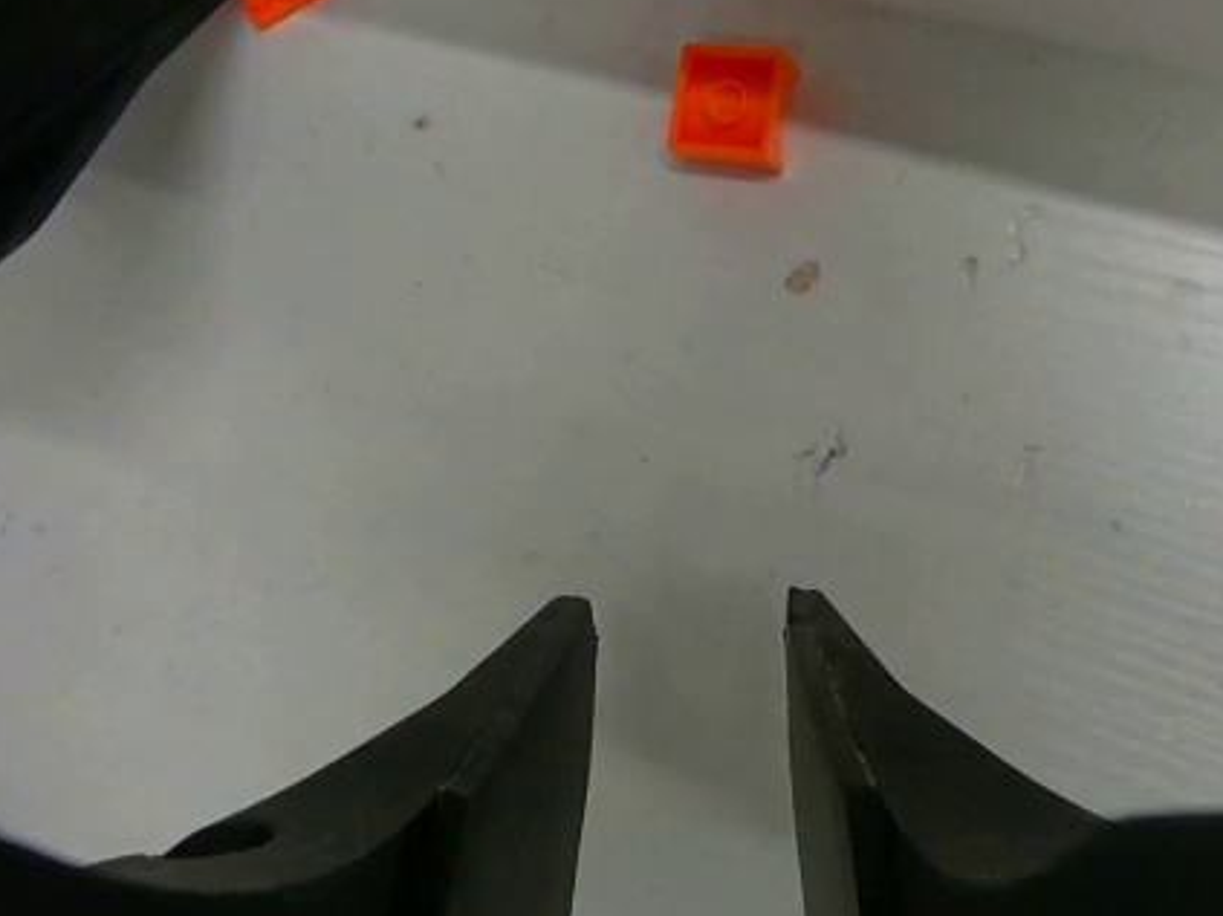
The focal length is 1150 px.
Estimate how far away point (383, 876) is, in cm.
6.2
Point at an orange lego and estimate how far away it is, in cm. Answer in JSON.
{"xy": [732, 85], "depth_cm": 16.3}
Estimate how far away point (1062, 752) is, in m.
0.162
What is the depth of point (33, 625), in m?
0.216
